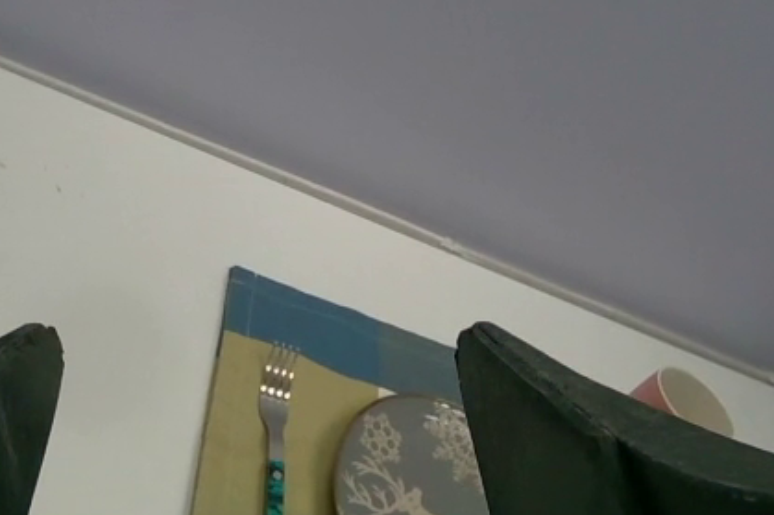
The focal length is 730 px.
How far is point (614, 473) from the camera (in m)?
0.082
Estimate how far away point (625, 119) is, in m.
0.724
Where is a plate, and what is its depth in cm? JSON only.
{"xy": [412, 504], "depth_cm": 53.4}
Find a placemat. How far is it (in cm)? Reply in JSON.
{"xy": [359, 359], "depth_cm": 62.4}
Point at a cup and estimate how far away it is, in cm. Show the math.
Location: (671, 390)
Edges: (646, 379), (726, 413)
Size in the image = √((726 - 646)² + (413 - 379)²) = 87 px
True size ≈ 7.9 cm
Distance from the camera = focal length × true size / size in the image = 730 × 7.9 / 87 = 66.3 cm
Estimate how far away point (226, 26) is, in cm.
68.7
